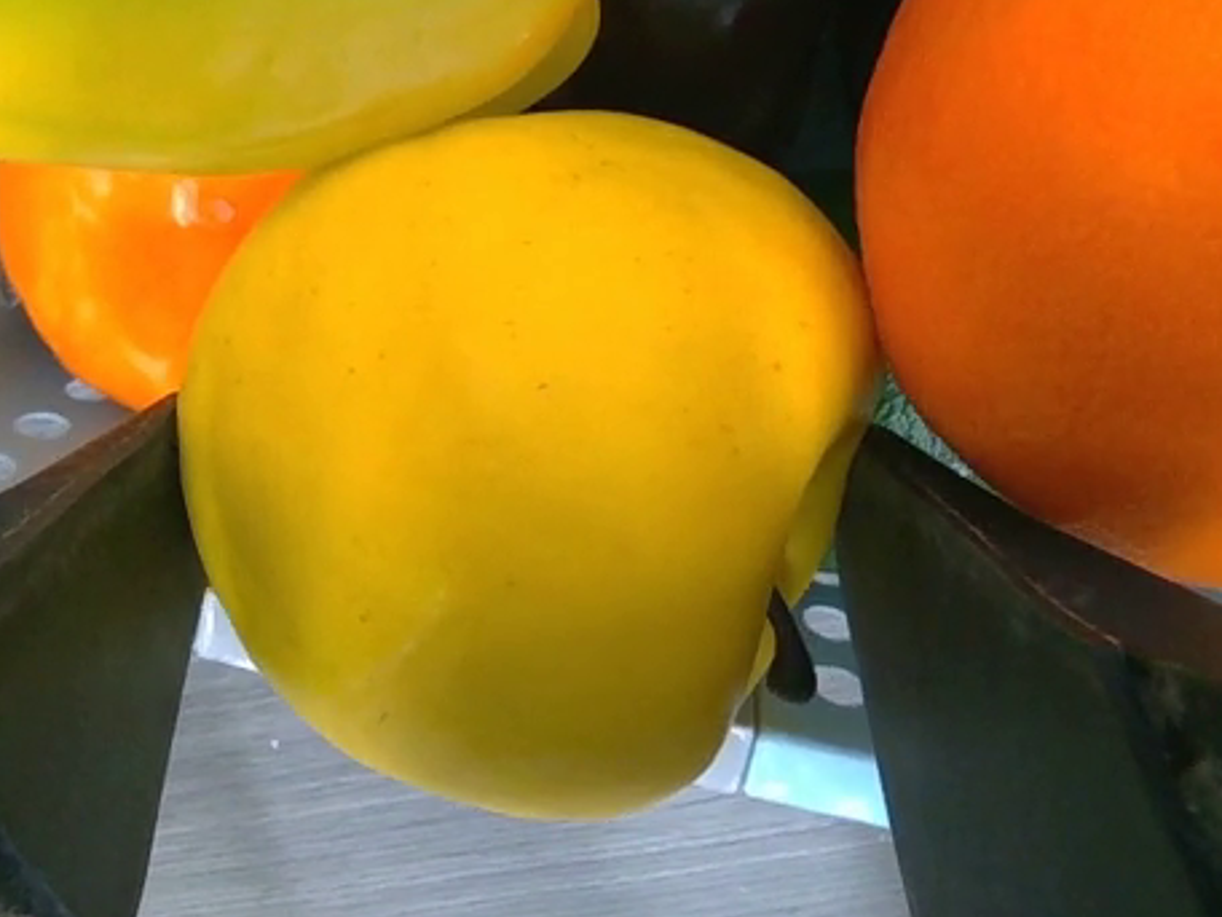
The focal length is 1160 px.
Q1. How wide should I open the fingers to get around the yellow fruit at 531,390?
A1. Roughly 2.8 inches.

